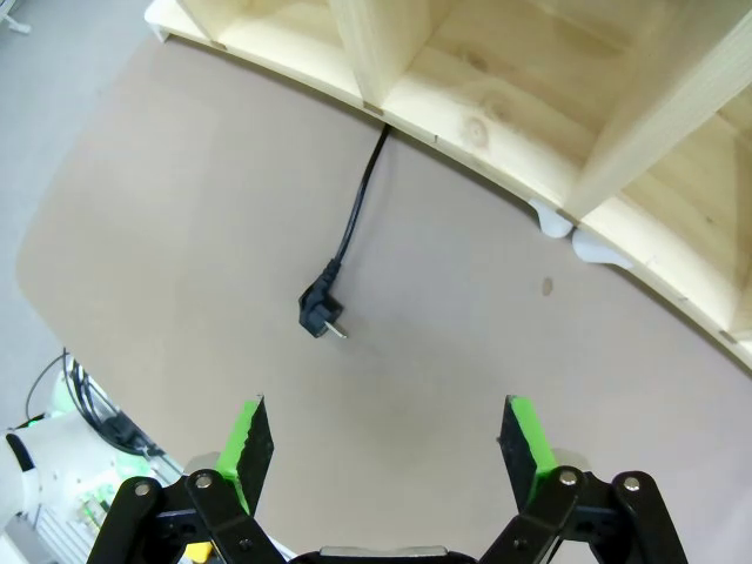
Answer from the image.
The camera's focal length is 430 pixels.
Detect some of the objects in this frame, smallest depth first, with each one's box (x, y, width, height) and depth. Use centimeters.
- wooden shelf: [583, 88, 169, 245]; 28.7 cm
- wooden shelf: [383, 0, 269, 206]; 31.8 cm
- wooden shelf: [217, 0, 145, 103]; 35.1 cm
- black power plug: [298, 125, 92, 213]; 35.9 cm
- wooden shelf: [145, 0, 67, 45]; 40.2 cm

